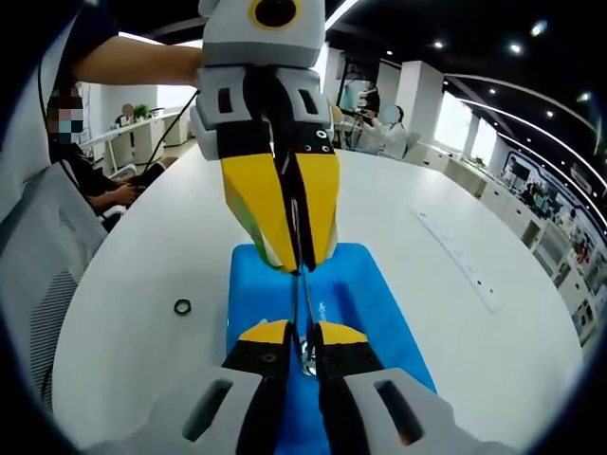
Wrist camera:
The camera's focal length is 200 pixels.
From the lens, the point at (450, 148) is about 3770 millimetres away.
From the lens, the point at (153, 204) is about 284 millimetres away.
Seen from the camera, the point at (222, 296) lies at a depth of 179 millimetres.
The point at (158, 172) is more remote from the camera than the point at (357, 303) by 504 millimetres.
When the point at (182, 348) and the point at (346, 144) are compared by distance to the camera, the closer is the point at (182, 348).
